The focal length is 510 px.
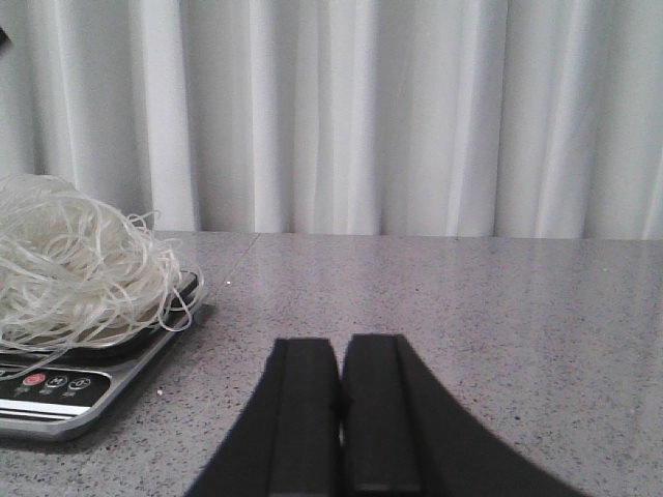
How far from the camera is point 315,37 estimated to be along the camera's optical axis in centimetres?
68.4

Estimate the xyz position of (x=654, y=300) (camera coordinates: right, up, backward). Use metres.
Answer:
(0.321, -0.063, -0.507)

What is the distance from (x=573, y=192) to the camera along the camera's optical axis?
705mm

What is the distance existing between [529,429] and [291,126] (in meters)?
0.523

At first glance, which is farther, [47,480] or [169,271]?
[169,271]

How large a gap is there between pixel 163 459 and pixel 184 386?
0.069 metres

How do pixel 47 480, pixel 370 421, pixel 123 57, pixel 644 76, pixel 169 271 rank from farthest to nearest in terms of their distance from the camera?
pixel 123 57
pixel 644 76
pixel 169 271
pixel 47 480
pixel 370 421

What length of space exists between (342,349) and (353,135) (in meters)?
0.382

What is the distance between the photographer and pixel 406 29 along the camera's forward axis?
2.205 feet

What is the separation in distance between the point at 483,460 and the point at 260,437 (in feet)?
0.101

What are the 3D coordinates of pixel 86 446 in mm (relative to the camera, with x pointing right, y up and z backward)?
(-135, -117, -287)

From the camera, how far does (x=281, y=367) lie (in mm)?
94

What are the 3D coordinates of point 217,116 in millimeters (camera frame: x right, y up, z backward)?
(-160, 172, -735)

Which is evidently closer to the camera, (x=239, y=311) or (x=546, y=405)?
(x=546, y=405)

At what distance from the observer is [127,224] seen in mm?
388

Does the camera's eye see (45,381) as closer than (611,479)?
No

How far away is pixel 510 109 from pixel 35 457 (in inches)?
25.52

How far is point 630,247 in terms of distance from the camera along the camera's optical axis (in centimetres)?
68.3

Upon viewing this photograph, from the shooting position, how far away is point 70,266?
339 mm

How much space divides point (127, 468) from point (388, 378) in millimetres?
235

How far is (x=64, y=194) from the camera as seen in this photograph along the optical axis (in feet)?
1.211

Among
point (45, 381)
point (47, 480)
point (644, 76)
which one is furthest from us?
point (644, 76)

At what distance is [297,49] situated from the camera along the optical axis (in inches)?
27.22
